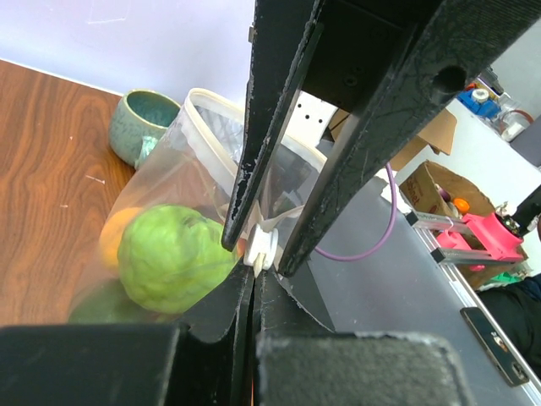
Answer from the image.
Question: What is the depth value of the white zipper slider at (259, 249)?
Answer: Maybe 0.12 metres.

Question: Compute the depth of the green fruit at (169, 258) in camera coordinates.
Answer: Roughly 0.17 metres.

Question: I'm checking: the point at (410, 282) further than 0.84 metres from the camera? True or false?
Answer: false

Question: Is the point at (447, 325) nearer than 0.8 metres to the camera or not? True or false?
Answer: true

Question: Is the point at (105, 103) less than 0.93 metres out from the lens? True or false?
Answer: true

